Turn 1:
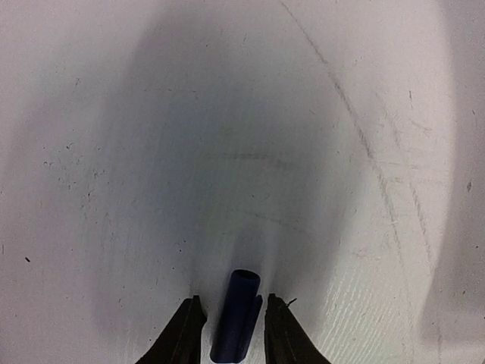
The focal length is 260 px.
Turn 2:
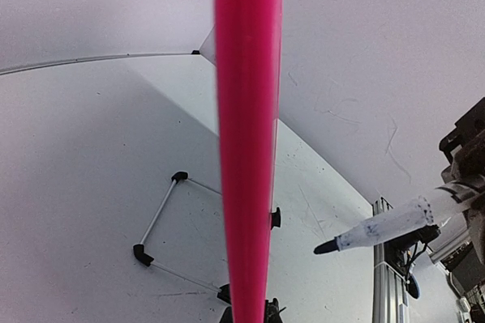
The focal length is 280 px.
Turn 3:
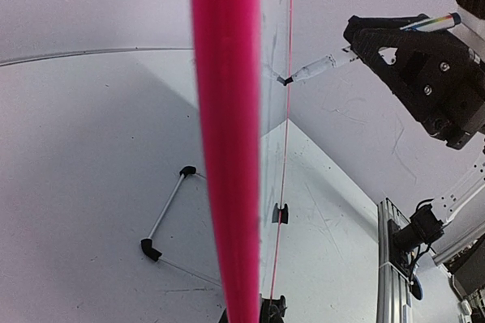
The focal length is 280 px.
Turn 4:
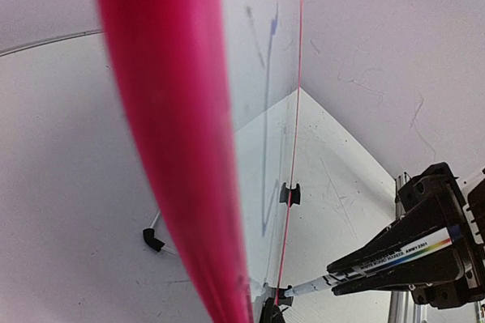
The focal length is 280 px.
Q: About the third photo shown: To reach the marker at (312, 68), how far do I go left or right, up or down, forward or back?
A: 3.8 cm right, 7.8 cm up, 11.6 cm forward
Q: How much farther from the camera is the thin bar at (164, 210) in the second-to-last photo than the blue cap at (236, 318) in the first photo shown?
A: 22.3 cm
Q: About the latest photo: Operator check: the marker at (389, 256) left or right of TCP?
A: right
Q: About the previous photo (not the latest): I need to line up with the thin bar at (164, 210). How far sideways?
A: 10.5 cm left
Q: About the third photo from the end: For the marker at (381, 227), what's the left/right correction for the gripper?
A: 3.4 cm right
